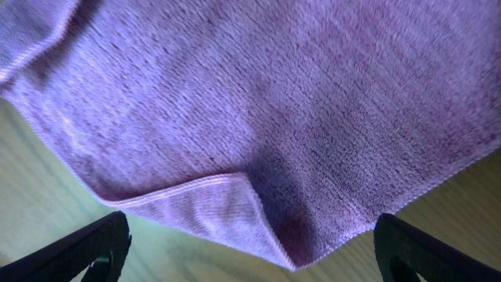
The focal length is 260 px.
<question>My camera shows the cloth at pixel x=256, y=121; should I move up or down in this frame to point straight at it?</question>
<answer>up</answer>
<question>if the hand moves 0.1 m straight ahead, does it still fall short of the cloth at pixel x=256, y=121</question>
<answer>No</answer>
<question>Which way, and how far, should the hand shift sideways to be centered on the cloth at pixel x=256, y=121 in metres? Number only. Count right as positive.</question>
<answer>0.004</answer>
